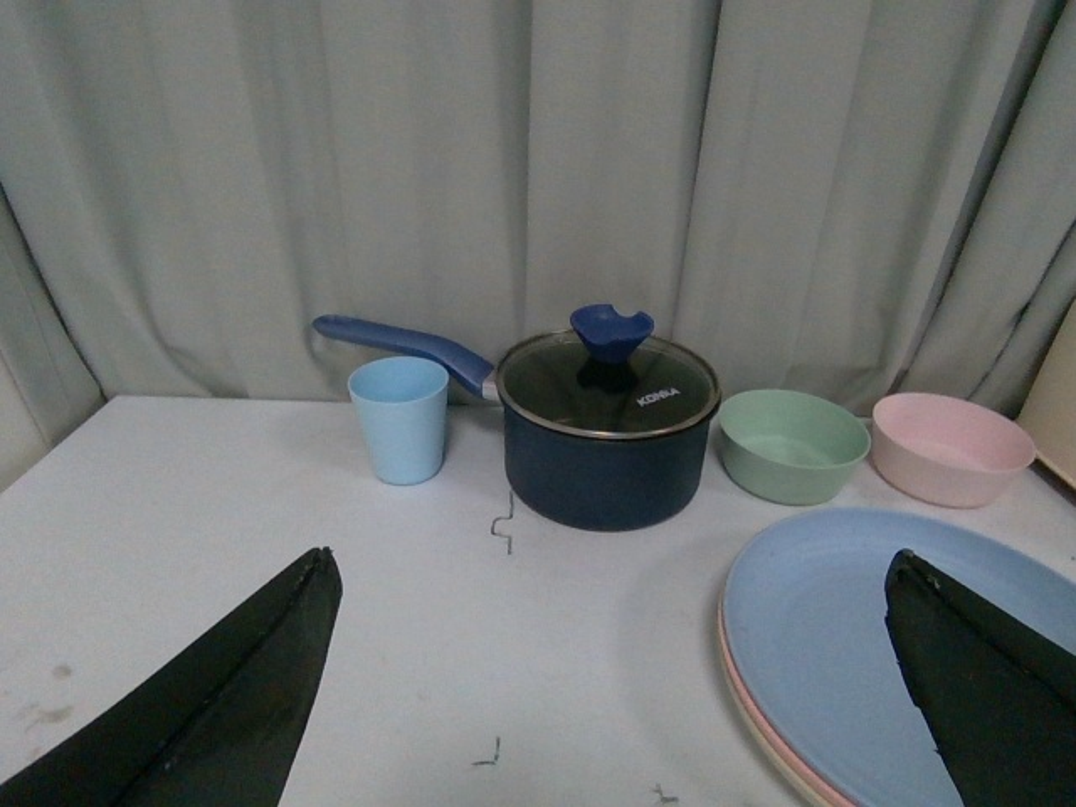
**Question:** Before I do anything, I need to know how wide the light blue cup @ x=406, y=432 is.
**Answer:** 6.4 centimeters

